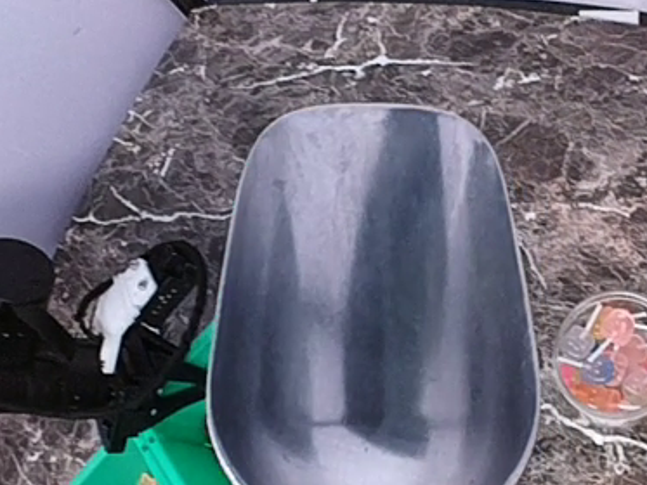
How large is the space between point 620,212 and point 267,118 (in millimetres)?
380

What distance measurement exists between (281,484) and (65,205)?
0.780 meters

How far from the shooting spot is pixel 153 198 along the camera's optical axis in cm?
67.3

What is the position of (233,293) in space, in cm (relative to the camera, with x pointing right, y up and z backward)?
(-1.7, -0.9, -11.0)

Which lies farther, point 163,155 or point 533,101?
point 163,155

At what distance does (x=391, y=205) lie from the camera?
0.413 feet

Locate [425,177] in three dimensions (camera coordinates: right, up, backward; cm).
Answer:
(2.2, 1.4, -12.8)

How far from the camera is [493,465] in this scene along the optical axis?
0.089 metres

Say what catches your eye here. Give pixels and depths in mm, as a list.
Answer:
- silver metal scoop [372,312]: 115 mm

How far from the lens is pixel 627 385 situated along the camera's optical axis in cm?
34.1

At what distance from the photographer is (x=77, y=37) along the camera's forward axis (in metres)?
0.739

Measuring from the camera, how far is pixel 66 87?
0.746 meters

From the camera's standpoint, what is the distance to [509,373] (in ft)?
0.323

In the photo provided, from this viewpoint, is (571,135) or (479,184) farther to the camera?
(571,135)

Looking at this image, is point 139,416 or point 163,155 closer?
point 139,416

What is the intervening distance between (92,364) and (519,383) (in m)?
0.346

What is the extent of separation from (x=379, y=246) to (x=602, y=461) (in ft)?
1.078

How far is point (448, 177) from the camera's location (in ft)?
0.415
